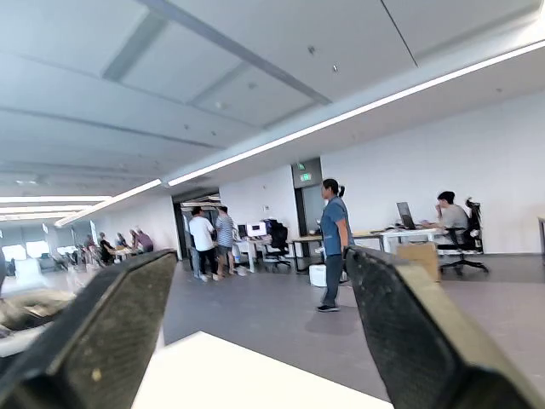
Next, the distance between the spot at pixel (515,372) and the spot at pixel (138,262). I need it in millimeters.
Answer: My estimate is 90 millimeters.
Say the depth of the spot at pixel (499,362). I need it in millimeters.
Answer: 48 millimeters from the camera.
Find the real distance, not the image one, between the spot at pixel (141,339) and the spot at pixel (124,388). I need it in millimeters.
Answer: I get 13 millimeters.
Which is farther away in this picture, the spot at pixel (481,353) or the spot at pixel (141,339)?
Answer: The spot at pixel (141,339) is more distant.
